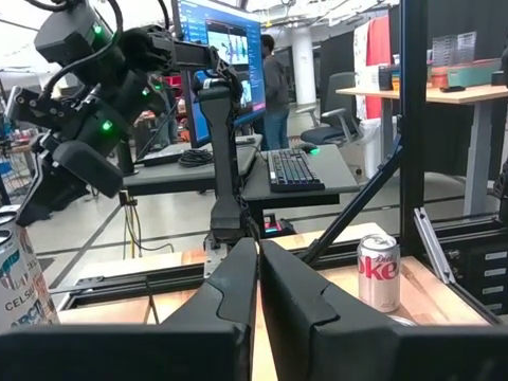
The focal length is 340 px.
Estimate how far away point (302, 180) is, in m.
1.023
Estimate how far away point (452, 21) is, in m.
2.760
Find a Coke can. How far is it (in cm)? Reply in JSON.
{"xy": [377, 249], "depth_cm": 54.9}
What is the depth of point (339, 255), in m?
0.738
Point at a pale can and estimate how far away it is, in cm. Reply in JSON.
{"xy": [1, 221], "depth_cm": 33.8}
